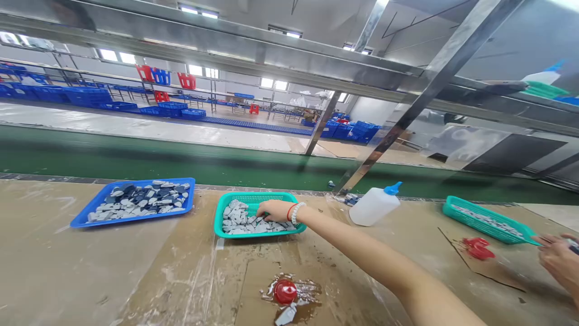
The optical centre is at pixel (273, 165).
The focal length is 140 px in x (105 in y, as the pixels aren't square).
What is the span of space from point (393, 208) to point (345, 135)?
424.7 centimetres

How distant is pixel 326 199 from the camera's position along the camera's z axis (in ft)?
1.724

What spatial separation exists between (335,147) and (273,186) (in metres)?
0.709

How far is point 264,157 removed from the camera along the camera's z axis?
74.9cm

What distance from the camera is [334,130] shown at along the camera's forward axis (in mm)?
3876

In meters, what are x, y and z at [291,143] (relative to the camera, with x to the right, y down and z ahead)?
(0.135, -0.223, 1.083)

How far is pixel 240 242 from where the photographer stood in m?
0.334

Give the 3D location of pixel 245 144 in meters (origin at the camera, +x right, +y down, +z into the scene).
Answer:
(-0.173, -0.173, 0.896)

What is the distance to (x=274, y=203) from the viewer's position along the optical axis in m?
0.362

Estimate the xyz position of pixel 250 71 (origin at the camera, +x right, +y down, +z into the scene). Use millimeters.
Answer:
(-79, -441, 509)

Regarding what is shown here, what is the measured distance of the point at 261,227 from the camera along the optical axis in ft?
1.125

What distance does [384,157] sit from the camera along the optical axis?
1122 millimetres

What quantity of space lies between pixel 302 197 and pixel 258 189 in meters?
0.163

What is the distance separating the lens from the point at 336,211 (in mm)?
477

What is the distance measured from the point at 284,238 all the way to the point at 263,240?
0.055m

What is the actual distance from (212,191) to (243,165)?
240 mm

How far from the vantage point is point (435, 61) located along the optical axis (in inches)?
11.15
